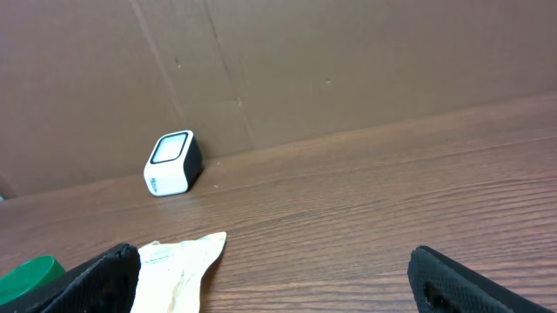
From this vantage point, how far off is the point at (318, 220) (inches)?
Its depth is about 15 inches.
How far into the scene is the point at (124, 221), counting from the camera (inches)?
20 inches or so.
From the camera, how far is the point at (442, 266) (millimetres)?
About 76 millimetres from the camera.
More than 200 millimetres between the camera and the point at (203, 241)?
Yes
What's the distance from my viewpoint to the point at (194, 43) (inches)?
Looks like 22 inches.
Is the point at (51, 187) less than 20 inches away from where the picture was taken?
No
